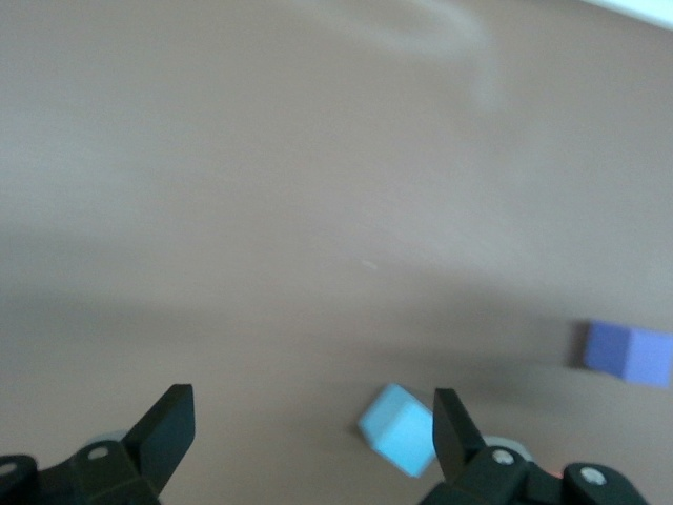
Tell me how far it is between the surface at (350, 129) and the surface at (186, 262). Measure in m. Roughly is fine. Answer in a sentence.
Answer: The distance separating the surface at (350, 129) and the surface at (186, 262) is roughly 0.23 m.
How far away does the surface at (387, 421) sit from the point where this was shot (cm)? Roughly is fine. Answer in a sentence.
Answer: In camera coordinates, the surface at (387, 421) has a depth of 43 cm.
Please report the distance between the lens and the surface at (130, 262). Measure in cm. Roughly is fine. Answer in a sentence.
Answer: The surface at (130, 262) has a depth from the camera of 42 cm.
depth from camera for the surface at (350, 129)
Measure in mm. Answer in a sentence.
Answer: The camera is separated from the surface at (350, 129) by 449 mm.
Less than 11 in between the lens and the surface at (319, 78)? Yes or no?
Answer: no
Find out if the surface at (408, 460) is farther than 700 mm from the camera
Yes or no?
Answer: no
